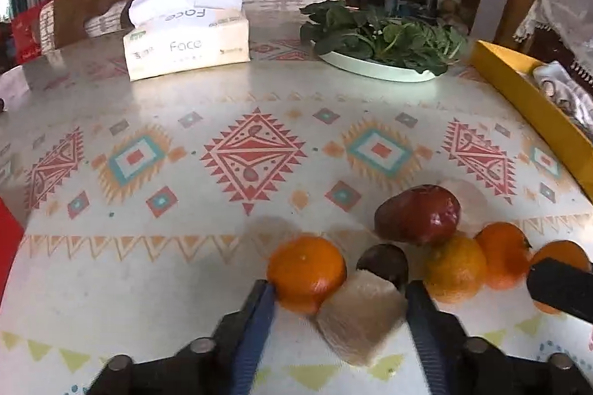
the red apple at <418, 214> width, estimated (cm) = 2.8
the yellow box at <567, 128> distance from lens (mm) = 242
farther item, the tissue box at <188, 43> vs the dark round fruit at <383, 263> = tissue box
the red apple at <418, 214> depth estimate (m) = 0.133
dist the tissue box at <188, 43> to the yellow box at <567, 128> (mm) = 403
